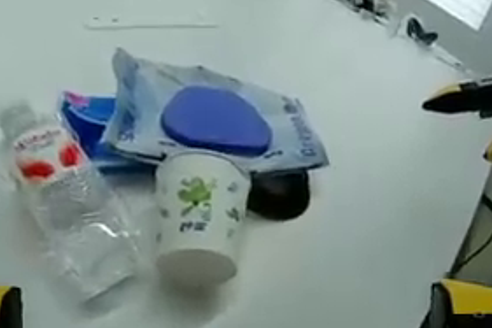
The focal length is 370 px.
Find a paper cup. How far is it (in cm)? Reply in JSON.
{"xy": [202, 188], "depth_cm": 24.9}
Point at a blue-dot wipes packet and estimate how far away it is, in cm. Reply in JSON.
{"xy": [135, 132], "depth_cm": 30.8}
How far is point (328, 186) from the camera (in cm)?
40.0
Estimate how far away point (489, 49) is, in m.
1.933
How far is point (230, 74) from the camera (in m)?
0.550
